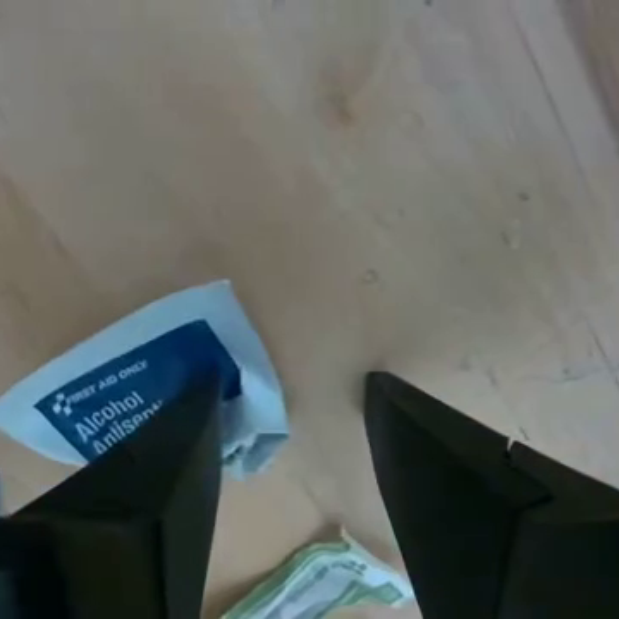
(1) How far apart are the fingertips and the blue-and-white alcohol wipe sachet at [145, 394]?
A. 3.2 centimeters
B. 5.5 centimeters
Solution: A
